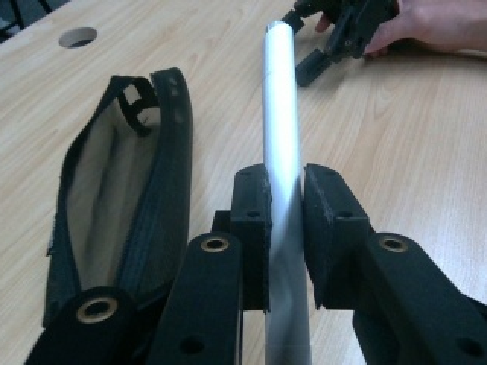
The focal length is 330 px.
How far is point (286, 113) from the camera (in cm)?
11.4
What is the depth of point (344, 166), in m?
0.288
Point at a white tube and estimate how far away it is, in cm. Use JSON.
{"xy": [286, 318], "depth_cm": 8.8}
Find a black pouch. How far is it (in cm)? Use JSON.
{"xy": [105, 239], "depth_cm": 25.2}
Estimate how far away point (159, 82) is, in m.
0.249
